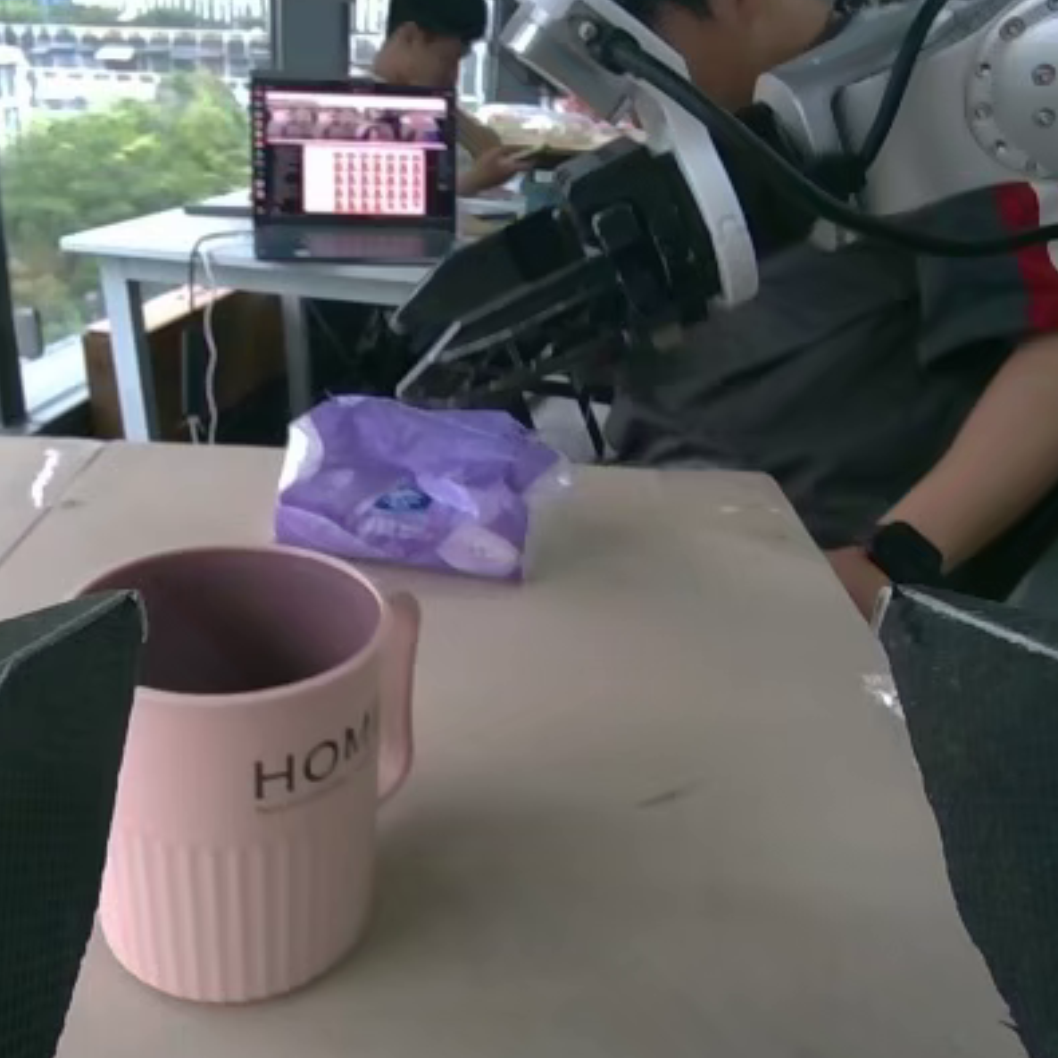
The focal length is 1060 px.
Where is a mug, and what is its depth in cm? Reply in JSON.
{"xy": [271, 705], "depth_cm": 22.9}
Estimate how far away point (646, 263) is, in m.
0.323
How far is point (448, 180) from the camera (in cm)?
142.4
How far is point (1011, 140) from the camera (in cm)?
30.5
